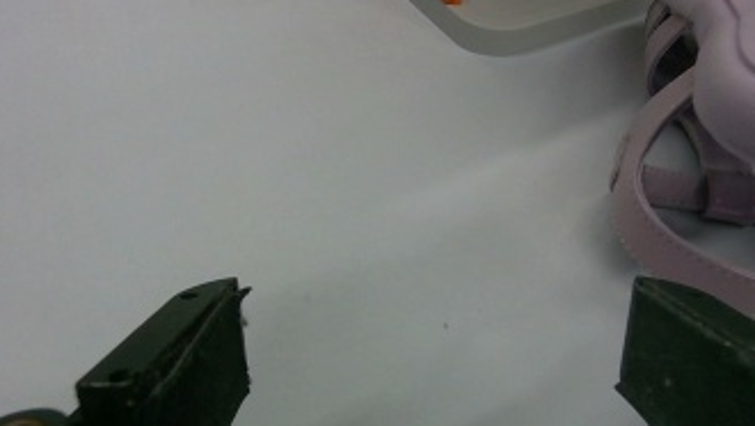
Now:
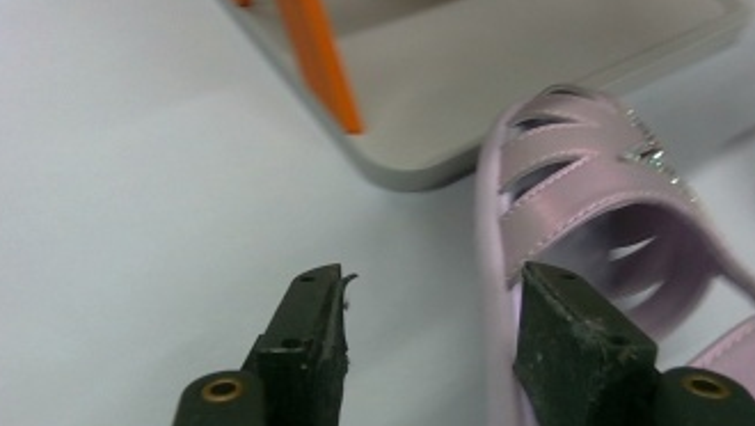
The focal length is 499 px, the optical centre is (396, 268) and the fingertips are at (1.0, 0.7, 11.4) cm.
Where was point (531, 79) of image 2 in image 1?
out of view
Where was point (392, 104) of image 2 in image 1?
out of view
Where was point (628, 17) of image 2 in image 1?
out of view
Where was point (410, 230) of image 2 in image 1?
[514, 97]
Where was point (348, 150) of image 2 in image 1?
[446, 18]
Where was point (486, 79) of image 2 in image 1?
out of view
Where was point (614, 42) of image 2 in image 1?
out of view
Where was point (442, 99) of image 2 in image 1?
out of view
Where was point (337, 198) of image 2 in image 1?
[432, 77]
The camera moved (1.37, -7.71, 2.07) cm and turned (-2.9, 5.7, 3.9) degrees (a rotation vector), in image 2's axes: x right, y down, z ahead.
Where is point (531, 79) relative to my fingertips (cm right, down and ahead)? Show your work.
Same point in image 1: out of view, so can't triangulate
Depth ≈ 23.1 cm
Right of the camera = (x - centre x) · depth / focal length = (531 - 396) · 23.1 / 499 = 6.2 cm
Down from the camera = (y - centre y) · depth / focal length = (79 - 268) · 23.1 / 499 = -8.7 cm
Offset = (right, down, depth) - fingertips = (6.2, -8.7, 23.1) - (1.0, 0.7, 11.4) = (5.2, -9.4, 11.7) cm
If I closed now, would that point be between the fingertips? no
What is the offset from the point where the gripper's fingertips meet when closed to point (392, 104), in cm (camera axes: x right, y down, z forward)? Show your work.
Same point in image 1: out of view, so can't triangulate
Depth ≈ 21.7 cm
Right of the camera = (x - centre x) · depth / focal length = (392 - 396) · 21.7 / 499 = -0.2 cm
Down from the camera = (y - centre y) · depth / focal length = (104 - 268) · 21.7 / 499 = -7.1 cm
Offset = (right, down, depth) - fingertips = (-0.2, -7.1, 21.7) - (1.0, 0.7, 11.4) = (-1.2, -7.8, 10.3) cm
If I closed now, would that point be between the fingertips? no
